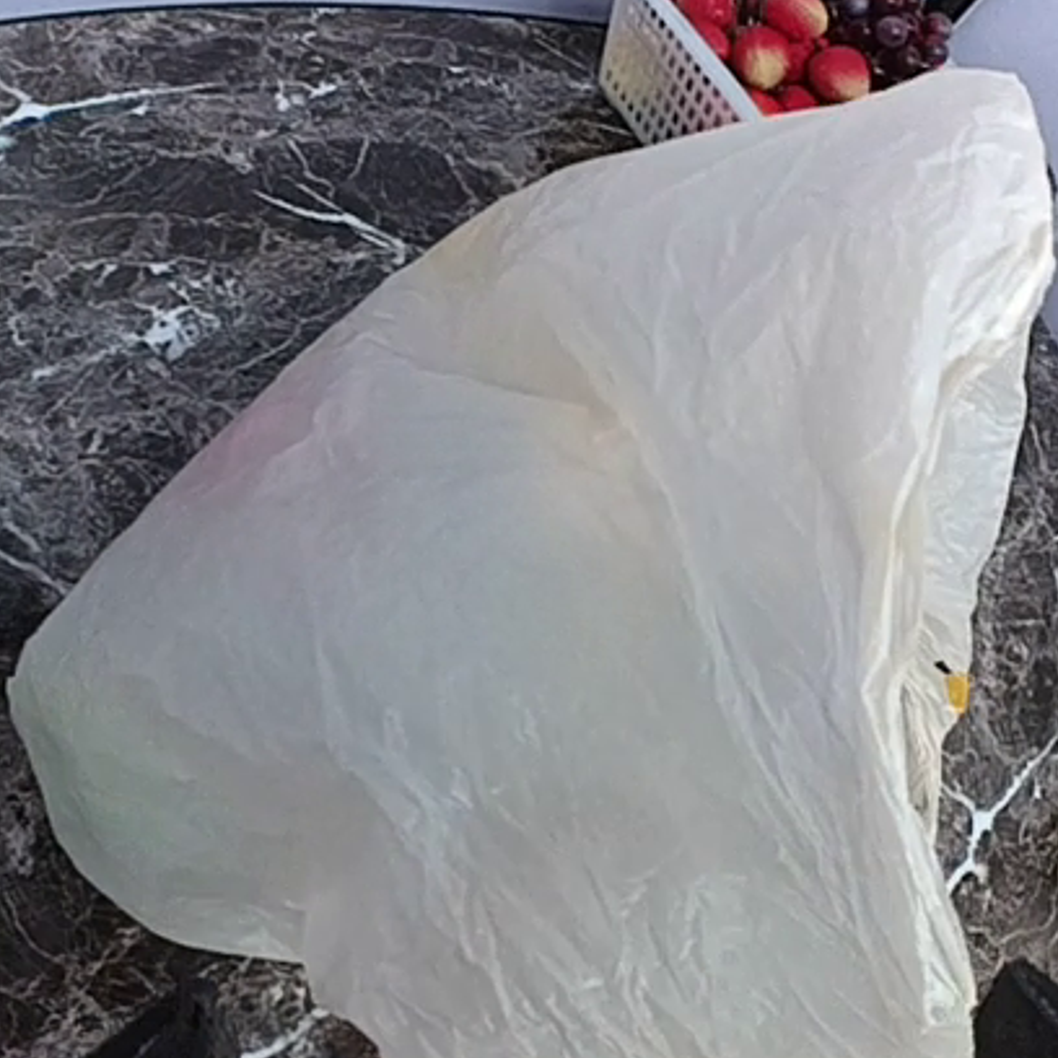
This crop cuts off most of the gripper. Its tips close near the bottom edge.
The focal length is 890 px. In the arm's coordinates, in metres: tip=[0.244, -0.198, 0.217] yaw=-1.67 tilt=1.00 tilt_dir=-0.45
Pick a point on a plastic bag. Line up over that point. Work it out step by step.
Plastic bag: at (504, 688)
Where the gripper would land: (441, 1019)
Offset right in the image ≈ 0.002 m
Offset up in the image ≈ 0.057 m
Image right, in the arm's axes = (cos(yaw), sin(yaw)) = (cos(-1.67), sin(-1.67)) = (-0.099, -0.995)
Image up, in the arm's axes = (-sin(yaw), cos(yaw)) = (0.995, -0.099)
Move = offset right · image right + offset up · image up = 0.002 · (-0.099, -0.995) + 0.057 · (0.995, -0.099) = (0.057, -0.008) m
New position = tip + move = (0.244, -0.198) + (0.057, -0.008) = (0.301, -0.206) m
Length of the move = √(0.057² + (-0.008)²) = 0.058 m
Already lined up (within 0.02 m)? 0.058 ≥ 0.02, so no
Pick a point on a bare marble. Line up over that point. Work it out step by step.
Bare marble: at (68, 234)
Where the gripper would land: (441, 1019)
Offset right in the image ≈ -0.152 m
Offset up in the image ≈ 0.286 m
Image right, in the arm's axes = (cos(yaw), sin(yaw)) = (cos(-1.67), sin(-1.67)) = (-0.099, -0.995)
Image up, in the arm's axes = (-sin(yaw), cos(yaw)) = (0.995, -0.099)
Move = offset right · image right + offset up · image up = -0.152 · (-0.099, -0.995) + 0.286 · (0.995, -0.099) = (0.300, 0.123) m
New position = tip + move = (0.244, -0.198) + (0.300, 0.123) = (0.544, -0.075) m
Length of the move = √(0.300² + 0.123²) = 0.324 m
Already lined up (within 0.02 m)? 0.324 ≥ 0.02, so no
